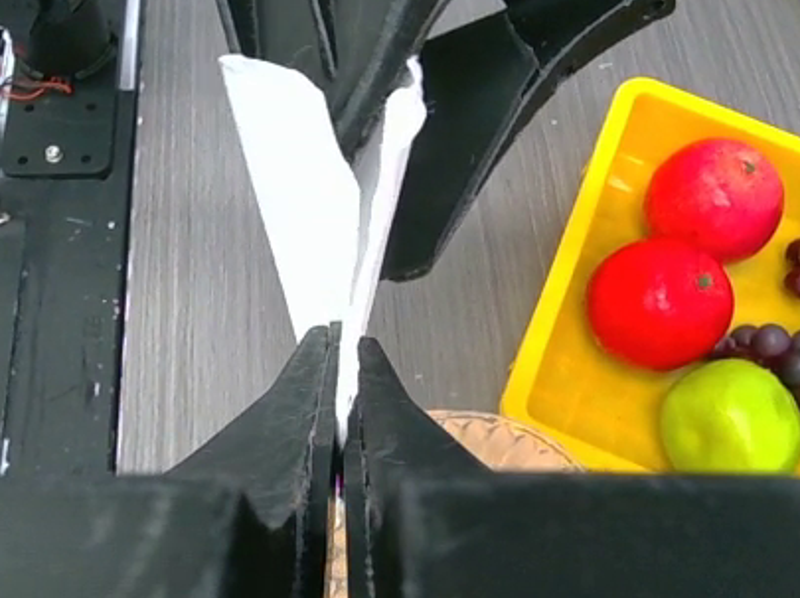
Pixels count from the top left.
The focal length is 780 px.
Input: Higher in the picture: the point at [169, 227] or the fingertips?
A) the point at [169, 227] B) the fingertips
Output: A)
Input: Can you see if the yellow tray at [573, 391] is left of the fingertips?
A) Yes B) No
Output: B)
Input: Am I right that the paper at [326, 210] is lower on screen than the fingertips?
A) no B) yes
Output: A)
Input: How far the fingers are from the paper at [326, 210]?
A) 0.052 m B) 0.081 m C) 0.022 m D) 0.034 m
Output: D)
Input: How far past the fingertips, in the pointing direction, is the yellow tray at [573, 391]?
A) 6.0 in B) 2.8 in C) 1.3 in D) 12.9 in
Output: A)
